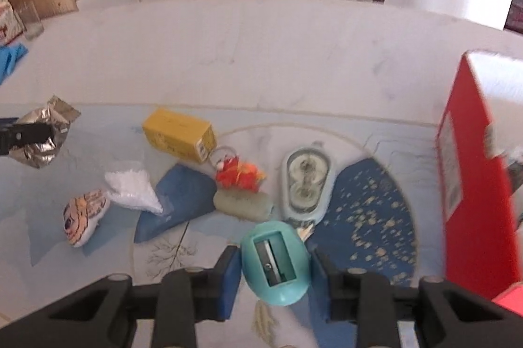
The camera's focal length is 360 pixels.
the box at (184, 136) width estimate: 0.041 meters.
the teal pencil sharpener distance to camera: 0.129 meters.
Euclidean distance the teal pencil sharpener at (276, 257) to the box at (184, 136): 0.227 meters.
